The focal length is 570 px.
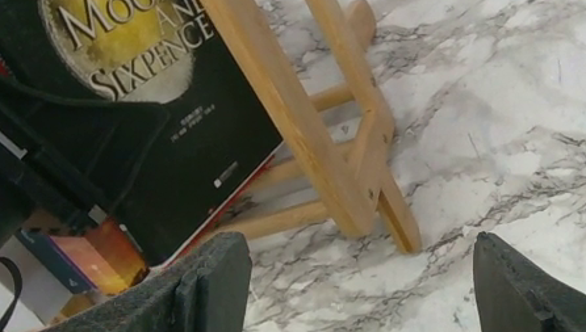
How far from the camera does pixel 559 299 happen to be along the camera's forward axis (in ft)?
0.296

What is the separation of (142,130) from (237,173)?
3.21 inches

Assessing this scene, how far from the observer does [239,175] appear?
0.420 m

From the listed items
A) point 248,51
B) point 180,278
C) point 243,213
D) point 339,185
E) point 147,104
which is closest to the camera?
point 180,278

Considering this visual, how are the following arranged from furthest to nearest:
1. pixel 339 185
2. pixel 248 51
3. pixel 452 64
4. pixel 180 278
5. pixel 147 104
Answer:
pixel 452 64 > pixel 147 104 > pixel 339 185 > pixel 248 51 > pixel 180 278

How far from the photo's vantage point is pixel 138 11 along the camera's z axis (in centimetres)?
36.1

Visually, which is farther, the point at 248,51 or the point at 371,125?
the point at 371,125

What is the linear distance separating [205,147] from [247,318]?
0.175 metres

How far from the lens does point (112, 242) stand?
0.395m

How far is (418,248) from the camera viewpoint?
0.423m

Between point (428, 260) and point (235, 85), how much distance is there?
0.192 metres

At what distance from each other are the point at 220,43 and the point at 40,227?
0.166 m

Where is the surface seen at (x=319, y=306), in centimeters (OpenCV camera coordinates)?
(2.3, 11.5, 46.5)

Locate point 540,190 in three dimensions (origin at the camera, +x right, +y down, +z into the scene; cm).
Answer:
(17.8, 1.8, 38.9)

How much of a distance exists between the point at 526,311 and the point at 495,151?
1.127ft

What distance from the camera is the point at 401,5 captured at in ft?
1.549

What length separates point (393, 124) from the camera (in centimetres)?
45.1

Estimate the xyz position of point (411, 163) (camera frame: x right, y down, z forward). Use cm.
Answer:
(9.5, -0.2, 44.4)

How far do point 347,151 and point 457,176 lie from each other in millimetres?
87

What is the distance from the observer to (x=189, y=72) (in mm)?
387

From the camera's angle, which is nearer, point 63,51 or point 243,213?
point 63,51

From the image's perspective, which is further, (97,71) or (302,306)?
(302,306)

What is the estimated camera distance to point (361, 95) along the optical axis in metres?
0.417
